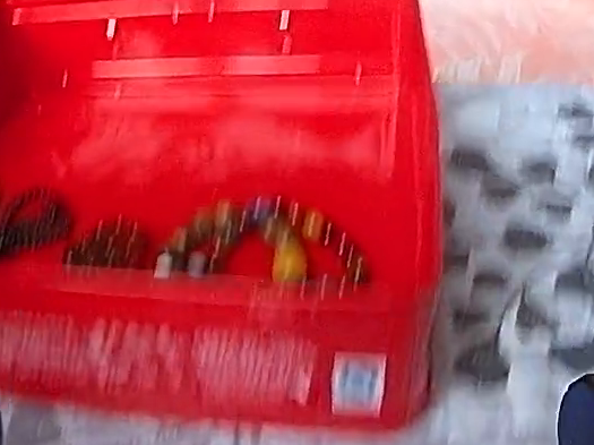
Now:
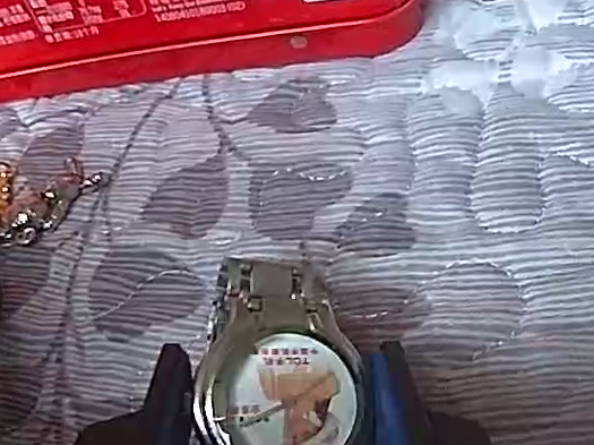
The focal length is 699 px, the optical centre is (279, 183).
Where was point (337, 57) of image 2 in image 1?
[350, 437]
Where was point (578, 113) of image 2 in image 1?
out of view
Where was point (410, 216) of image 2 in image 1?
out of view
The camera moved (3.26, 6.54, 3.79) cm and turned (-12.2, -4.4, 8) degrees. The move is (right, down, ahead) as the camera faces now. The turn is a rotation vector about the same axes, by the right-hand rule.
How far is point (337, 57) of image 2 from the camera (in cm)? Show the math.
In image 1: (350, 437)
Lens distortion: too large to triangulate
Depth ≈ 18.9 cm
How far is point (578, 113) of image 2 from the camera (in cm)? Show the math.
In image 1: out of view, so can't triangulate
Depth ≈ 15.7 cm
